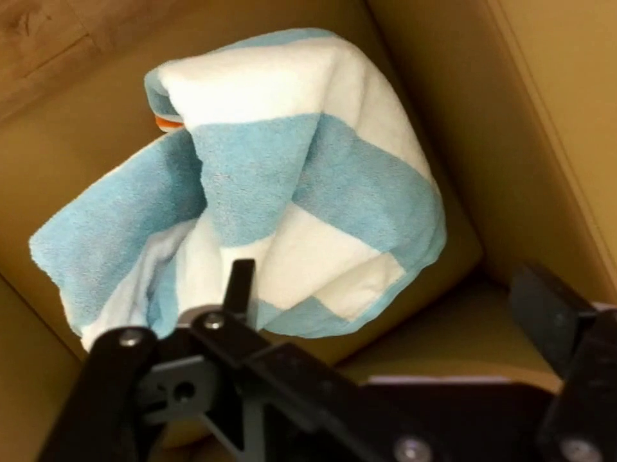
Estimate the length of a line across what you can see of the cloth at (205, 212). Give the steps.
True size ≈ 38.9 cm
Endpoints: (33, 262), (422, 150)
Size in the image = √((422 - 33)² + (262 - 150)²) = 405 px
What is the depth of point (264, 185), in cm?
38.0
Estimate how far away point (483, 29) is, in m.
0.35
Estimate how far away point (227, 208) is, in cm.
36.1
